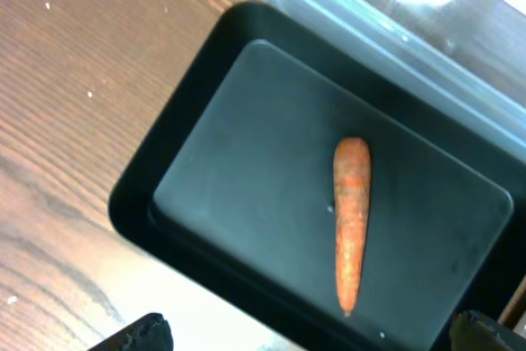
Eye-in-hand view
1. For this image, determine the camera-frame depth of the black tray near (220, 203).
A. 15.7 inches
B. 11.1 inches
B.
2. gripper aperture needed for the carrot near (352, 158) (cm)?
2.1 centimeters
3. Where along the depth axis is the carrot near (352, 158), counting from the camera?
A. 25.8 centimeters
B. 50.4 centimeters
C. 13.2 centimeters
A.
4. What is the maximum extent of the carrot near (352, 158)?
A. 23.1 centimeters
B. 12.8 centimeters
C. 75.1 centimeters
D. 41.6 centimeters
B.
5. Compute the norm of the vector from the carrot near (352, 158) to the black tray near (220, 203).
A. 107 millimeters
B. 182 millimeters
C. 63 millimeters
A.
